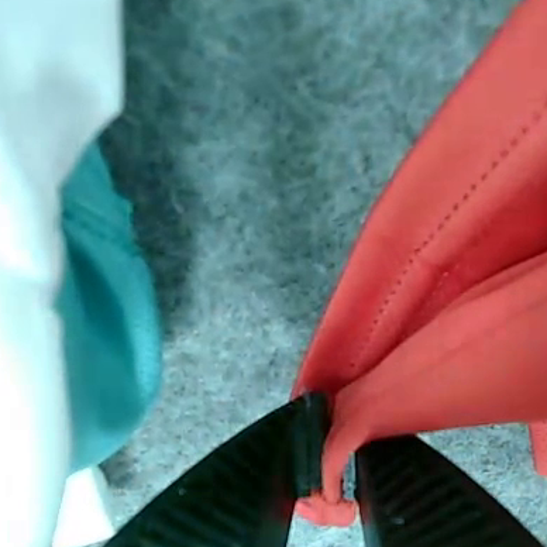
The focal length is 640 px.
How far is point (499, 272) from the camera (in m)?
0.11
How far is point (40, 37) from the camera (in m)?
0.06
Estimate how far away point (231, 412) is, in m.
0.14
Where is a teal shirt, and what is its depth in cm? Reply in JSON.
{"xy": [106, 302], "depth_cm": 9.9}
